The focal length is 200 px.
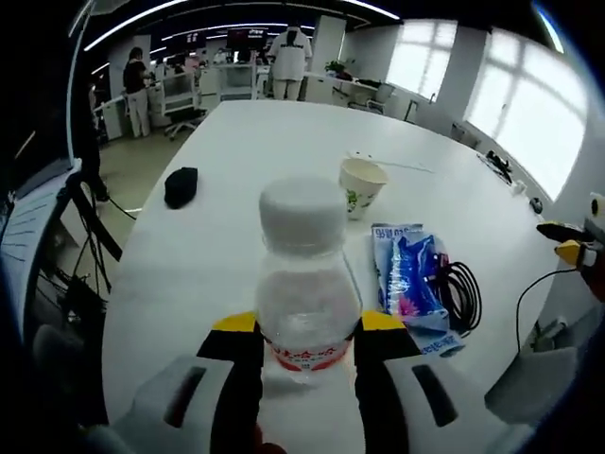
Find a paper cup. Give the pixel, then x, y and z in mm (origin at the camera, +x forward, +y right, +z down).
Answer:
(363,185), at (266, 76, -56)

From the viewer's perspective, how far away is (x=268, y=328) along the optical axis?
8.4 centimetres

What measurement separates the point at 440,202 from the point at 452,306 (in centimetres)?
30.1

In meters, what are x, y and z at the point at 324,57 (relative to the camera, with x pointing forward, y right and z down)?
(3.859, 0.428, -4.459)

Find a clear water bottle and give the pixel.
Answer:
(302, 285)

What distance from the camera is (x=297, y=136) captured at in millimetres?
522

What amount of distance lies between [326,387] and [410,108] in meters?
3.417

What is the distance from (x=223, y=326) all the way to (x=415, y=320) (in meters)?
0.200

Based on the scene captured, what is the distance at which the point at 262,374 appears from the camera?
0.153 meters

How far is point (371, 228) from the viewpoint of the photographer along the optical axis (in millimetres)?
293

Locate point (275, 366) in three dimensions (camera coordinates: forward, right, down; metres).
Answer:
(0.162, -0.033, 0.141)

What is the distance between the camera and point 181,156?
39.1 cm

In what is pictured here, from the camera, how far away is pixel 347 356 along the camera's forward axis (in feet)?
0.580

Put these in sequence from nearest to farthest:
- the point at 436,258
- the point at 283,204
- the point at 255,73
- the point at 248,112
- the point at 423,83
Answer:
the point at 283,204
the point at 436,258
the point at 248,112
the point at 255,73
the point at 423,83

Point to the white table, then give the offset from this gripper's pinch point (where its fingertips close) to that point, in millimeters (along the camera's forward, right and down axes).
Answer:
(217, 246), offset (124, -120, -23)

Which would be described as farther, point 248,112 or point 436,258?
point 248,112

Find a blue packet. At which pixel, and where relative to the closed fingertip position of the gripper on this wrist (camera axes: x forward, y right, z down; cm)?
(409, 278), offset (10.4, 13.4, 1.8)

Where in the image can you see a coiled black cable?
(464, 294)

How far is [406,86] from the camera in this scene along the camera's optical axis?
9.260ft

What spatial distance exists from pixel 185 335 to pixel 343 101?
3.693 metres

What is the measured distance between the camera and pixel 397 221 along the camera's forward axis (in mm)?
335
